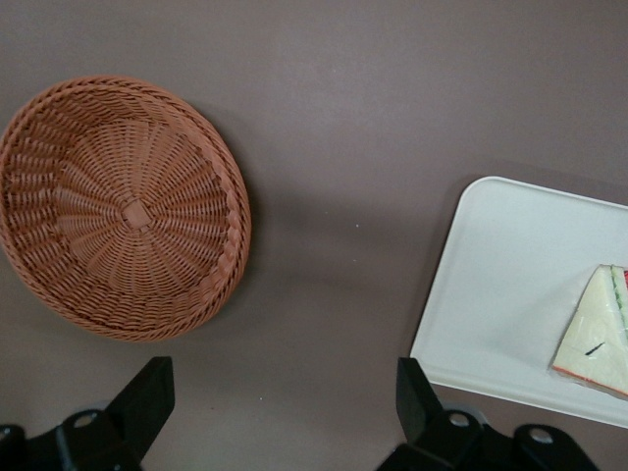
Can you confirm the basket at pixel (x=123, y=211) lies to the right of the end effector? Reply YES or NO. NO
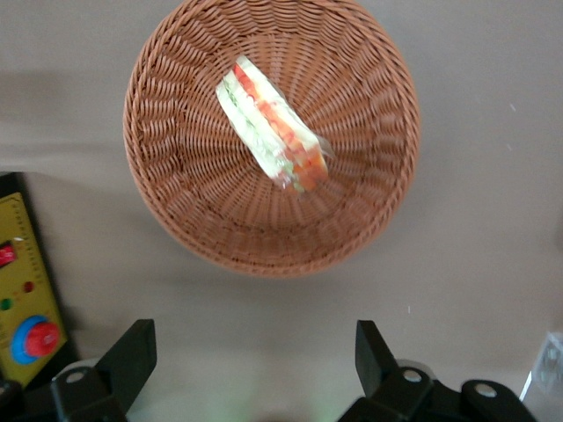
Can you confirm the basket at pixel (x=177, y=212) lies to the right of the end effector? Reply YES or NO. NO
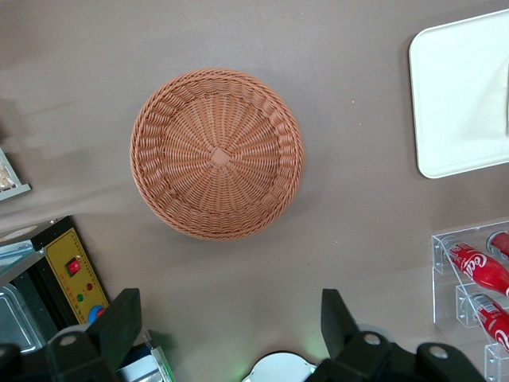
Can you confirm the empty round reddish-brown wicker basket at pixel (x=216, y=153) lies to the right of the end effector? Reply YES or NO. NO
